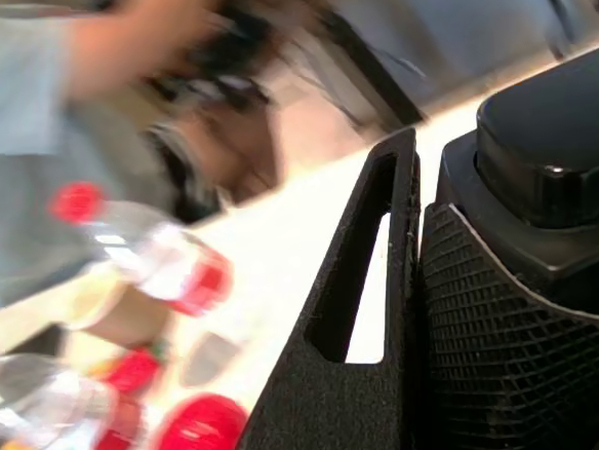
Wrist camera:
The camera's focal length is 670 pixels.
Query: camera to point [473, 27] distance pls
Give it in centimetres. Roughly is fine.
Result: 187 centimetres
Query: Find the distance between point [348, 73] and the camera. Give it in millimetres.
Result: 1627 millimetres
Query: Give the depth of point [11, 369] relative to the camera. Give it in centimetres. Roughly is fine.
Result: 55 centimetres
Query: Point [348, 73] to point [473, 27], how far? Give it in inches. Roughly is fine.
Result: 20 inches
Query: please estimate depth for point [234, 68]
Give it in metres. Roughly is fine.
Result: 1.20 metres
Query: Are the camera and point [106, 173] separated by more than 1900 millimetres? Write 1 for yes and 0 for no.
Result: 0
